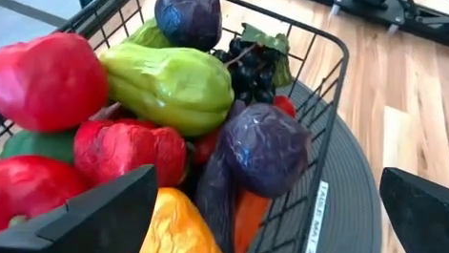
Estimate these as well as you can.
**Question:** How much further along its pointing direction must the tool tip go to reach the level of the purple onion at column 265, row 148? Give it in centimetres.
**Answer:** 8.3

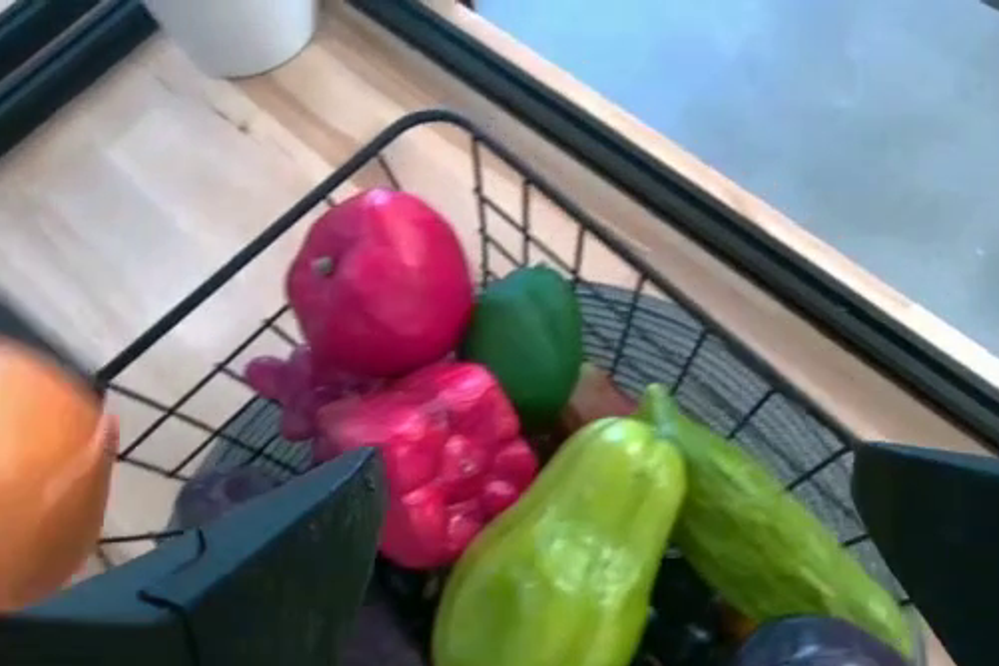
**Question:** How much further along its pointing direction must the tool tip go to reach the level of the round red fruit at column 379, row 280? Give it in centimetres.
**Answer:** 11.8

